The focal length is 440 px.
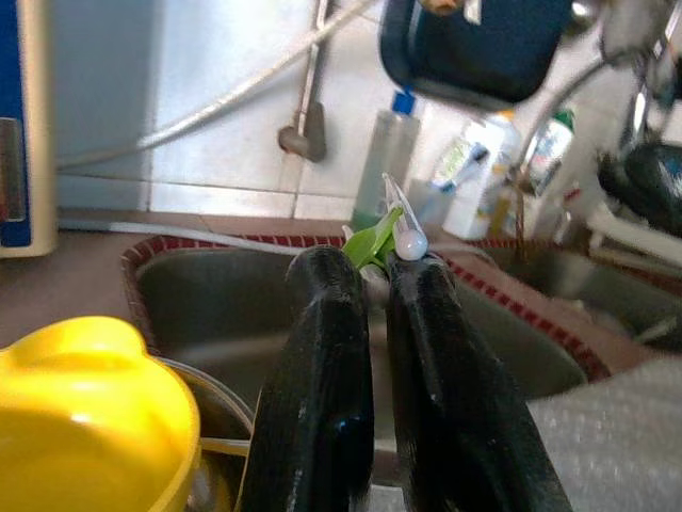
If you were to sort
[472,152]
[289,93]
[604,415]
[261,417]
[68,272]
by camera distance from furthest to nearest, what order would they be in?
[472,152] > [289,93] > [68,272] > [604,415] > [261,417]

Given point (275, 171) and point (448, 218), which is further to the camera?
point (448, 218)

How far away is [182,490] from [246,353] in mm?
411

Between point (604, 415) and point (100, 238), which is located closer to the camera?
point (604, 415)

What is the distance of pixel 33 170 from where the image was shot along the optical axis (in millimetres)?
291

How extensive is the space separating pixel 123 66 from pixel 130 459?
39.5 cm

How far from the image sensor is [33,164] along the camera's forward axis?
11.42 inches

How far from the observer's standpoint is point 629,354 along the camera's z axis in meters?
0.467

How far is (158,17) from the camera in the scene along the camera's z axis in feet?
1.422

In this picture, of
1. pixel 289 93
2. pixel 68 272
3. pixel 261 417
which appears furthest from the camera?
pixel 289 93

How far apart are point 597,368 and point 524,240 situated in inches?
17.74

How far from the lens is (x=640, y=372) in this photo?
38.6cm

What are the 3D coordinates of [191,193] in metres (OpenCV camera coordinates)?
(-0.190, -0.076, 0.527)

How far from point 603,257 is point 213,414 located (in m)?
0.944

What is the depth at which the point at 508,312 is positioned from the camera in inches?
20.81

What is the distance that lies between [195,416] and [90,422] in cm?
6.9

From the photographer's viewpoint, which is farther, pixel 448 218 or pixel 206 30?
pixel 448 218

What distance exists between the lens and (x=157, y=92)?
45.9 centimetres

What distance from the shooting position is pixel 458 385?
6.1 centimetres

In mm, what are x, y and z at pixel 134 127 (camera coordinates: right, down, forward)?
(-228, -138, 462)

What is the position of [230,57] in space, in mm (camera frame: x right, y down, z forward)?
(-130, -224, 483)

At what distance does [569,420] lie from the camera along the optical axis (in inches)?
11.29

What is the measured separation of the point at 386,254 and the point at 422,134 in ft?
2.035
